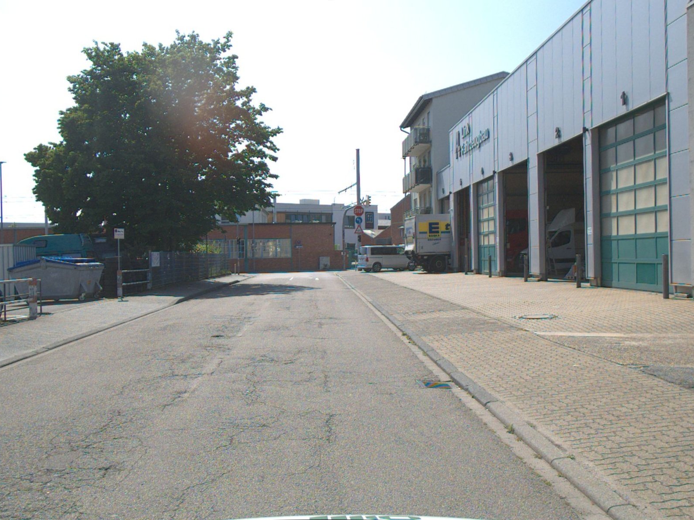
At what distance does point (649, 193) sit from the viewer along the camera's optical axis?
62.4 feet

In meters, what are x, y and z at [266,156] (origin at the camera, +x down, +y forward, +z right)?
(-5.39, 38.18, -4.44)

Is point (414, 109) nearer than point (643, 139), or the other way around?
point (643, 139)

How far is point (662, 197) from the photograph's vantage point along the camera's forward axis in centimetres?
1830

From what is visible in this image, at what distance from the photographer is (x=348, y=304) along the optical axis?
21960 mm

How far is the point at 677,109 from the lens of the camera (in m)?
17.0

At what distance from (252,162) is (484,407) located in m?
33.8

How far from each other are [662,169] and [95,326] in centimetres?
1454

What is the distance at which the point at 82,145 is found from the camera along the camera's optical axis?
33.7 m

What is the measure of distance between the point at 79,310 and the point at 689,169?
1608 cm

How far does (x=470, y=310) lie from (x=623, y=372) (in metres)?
9.22

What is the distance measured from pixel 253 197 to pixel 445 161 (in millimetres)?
17201

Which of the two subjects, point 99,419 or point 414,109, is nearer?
point 99,419

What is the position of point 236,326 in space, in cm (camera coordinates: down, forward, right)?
(138, 1522, -241)

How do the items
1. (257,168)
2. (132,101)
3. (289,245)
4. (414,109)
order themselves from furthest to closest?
1. (289,245)
2. (414,109)
3. (257,168)
4. (132,101)

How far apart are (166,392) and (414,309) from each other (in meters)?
11.3

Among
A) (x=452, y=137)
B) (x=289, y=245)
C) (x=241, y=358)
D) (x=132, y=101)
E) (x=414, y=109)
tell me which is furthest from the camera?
(x=289, y=245)

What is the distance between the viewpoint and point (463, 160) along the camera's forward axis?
1622 inches

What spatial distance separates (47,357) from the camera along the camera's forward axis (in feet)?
37.1

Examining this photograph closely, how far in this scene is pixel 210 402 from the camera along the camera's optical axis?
7.45 meters

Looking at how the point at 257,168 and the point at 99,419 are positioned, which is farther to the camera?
the point at 257,168

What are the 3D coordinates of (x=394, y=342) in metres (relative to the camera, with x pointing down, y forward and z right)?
(1.42, 12.71, 0.86)

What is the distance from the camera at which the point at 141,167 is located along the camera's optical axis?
104 feet
